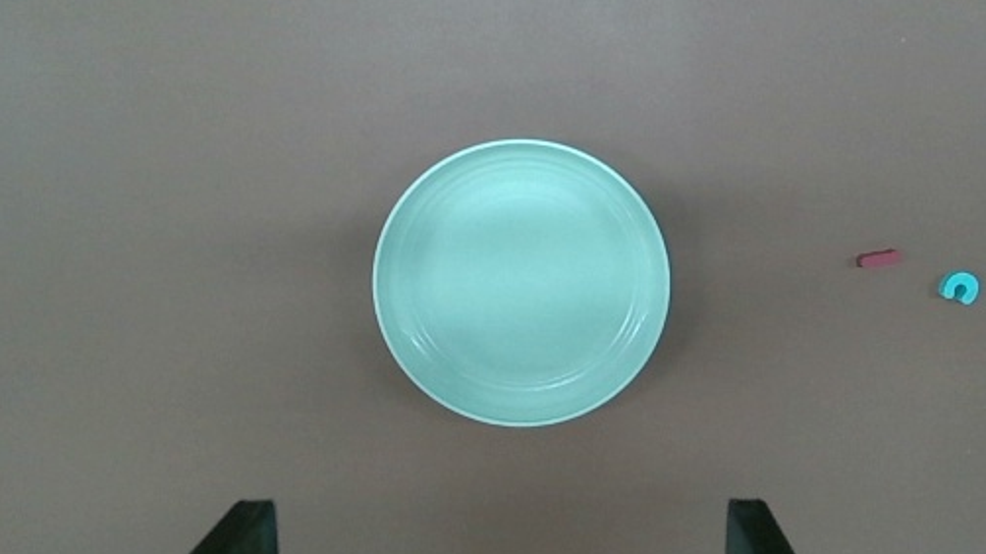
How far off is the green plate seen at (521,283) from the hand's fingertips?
Approx. 36 cm
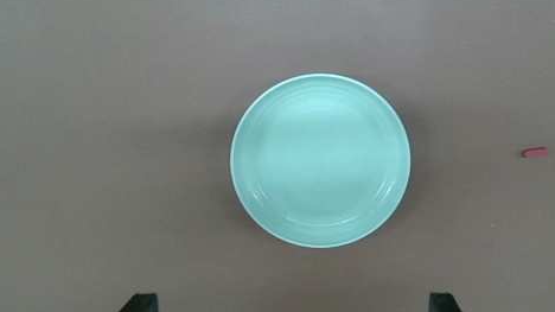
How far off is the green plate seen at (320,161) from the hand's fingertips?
Approx. 36 cm
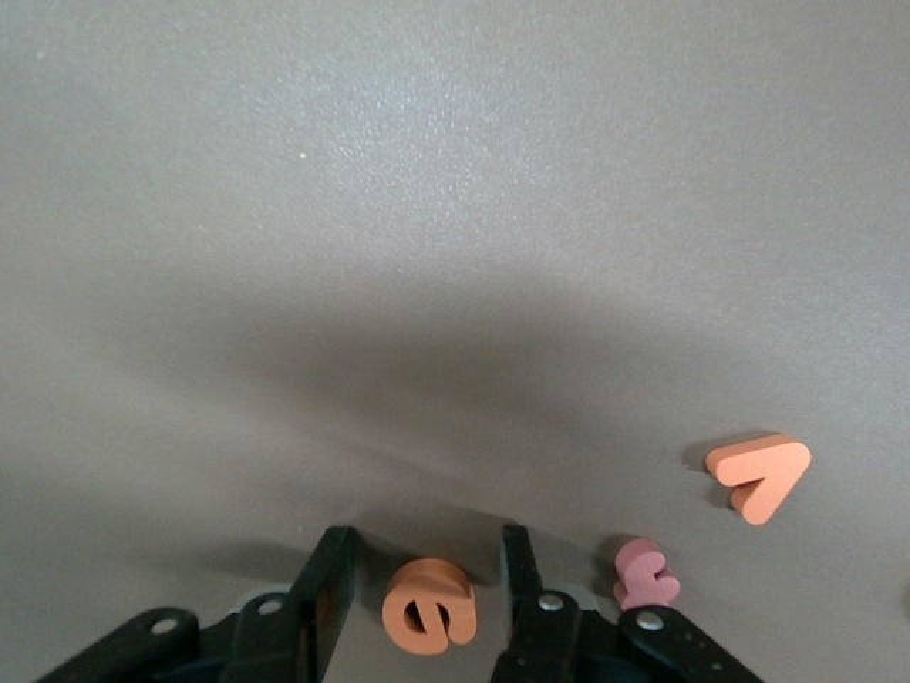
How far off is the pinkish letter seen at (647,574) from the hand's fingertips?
Approx. 6 cm
